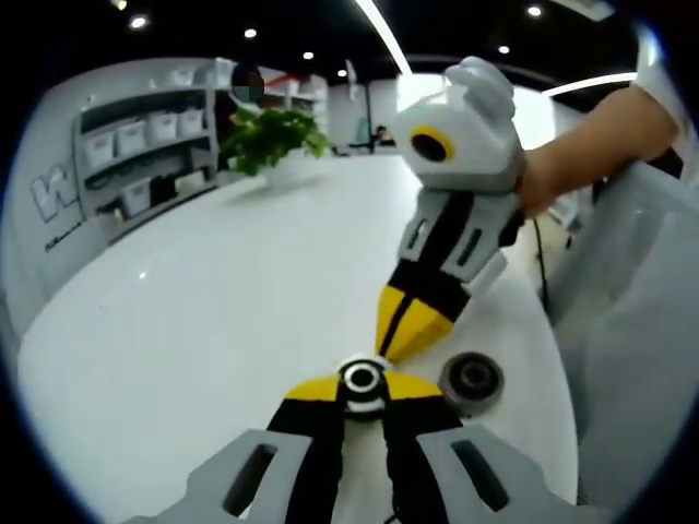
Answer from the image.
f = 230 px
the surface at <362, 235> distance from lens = 336 millimetres
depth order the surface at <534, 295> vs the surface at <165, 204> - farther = the surface at <165, 204>
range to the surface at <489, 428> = 97 millimetres
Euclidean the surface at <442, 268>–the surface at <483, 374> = 71 millimetres
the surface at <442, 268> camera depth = 137 millimetres
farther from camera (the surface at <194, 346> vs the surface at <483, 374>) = the surface at <194, 346>
